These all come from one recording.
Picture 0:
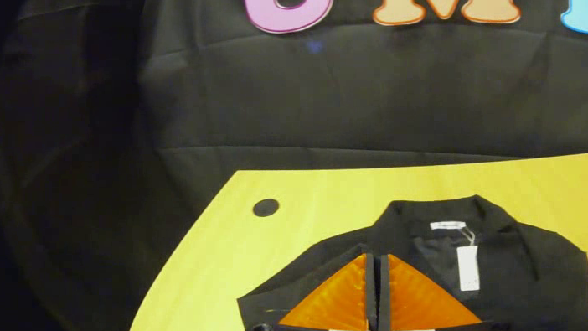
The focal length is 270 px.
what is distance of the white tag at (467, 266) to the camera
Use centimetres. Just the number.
26.8
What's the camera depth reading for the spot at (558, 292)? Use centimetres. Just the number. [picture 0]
14.7
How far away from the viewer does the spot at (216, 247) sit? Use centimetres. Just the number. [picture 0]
42.9
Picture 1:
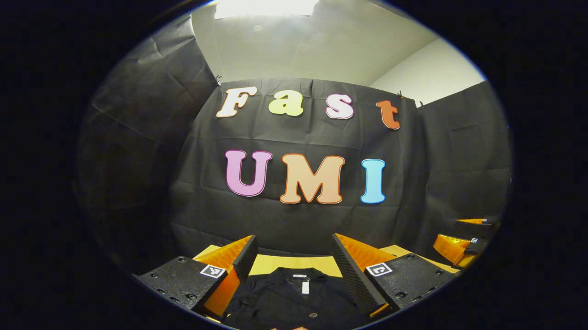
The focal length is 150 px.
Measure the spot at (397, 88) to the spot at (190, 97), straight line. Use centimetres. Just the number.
172.4
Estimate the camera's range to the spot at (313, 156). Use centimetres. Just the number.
80.0
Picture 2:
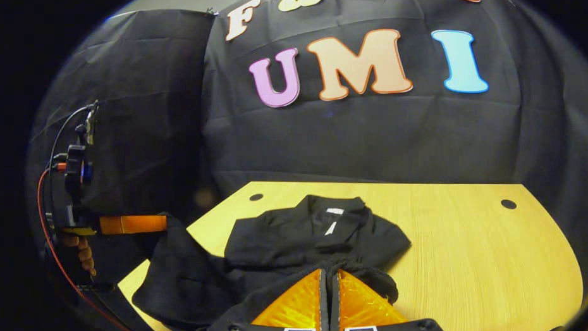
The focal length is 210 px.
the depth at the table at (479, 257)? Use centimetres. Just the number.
24.5
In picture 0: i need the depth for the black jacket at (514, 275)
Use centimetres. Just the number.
20.5
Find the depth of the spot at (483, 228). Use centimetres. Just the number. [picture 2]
31.3
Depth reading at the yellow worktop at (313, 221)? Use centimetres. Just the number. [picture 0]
44.9
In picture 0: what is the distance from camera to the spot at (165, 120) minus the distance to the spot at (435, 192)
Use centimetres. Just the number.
43.3
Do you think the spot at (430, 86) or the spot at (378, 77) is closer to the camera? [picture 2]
spot at (430, 86)
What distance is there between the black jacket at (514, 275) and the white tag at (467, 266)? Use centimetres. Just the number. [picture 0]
6.9
